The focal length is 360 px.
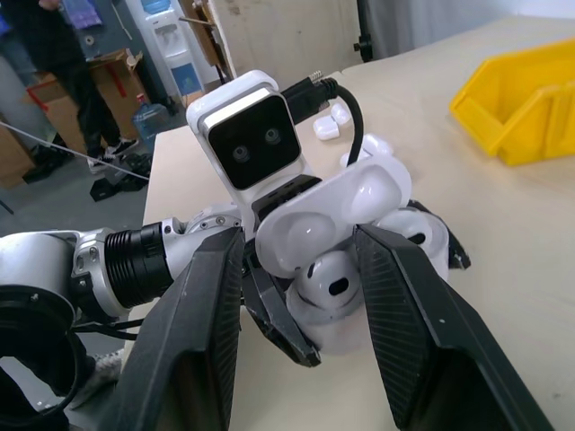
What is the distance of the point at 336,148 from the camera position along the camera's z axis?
0.499 metres

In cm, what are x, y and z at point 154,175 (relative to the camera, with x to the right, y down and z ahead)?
(-21.1, -6.6, 58.3)

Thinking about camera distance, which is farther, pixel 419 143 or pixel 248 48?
pixel 248 48

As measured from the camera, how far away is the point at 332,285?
0.117 metres

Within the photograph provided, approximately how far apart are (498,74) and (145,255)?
44.6 cm

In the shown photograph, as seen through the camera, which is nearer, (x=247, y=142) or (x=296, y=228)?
(x=296, y=228)

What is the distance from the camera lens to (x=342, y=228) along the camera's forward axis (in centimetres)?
11.6

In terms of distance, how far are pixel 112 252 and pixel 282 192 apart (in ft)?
0.466

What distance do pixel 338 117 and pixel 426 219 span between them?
0.419 meters

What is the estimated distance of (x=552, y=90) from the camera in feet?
1.075

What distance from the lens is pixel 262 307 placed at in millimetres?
137

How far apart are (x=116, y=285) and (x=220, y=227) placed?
83 millimetres

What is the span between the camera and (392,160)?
0.374 ft

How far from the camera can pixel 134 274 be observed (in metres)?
0.252

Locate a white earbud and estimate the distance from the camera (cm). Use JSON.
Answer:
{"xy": [329, 285], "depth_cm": 11.6}

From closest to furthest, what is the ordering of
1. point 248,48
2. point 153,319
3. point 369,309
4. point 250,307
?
1. point 153,319
2. point 369,309
3. point 250,307
4. point 248,48

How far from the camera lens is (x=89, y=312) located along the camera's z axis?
0.827ft

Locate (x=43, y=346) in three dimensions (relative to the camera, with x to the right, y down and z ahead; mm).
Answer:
(-169, 92, 249)
